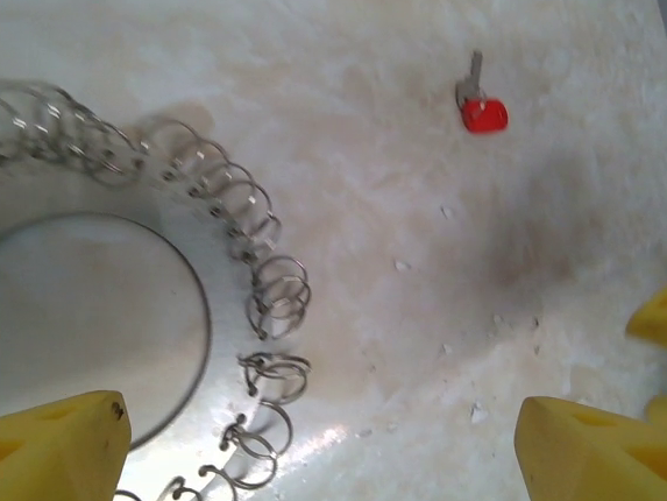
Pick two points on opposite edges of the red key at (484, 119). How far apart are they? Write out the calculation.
True size ~ 2.2 cm
Opposite edges: (483, 98), (486, 131)
Apparent size = sqrt((486 - 483)**2 + (131 - 98)**2) = 33 px
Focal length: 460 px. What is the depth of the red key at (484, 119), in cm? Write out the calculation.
Distance from the camera = focal length * true size / apparent size = 460 * 2.2 / 33 = 30.7 cm
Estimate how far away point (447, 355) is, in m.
0.252
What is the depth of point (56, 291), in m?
0.157
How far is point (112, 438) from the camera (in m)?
0.089
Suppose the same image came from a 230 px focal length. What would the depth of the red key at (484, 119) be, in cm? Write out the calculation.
Distance from the camera = focal length * true size / apparent size = 230 * 2.2 / 33 = 15.3 cm
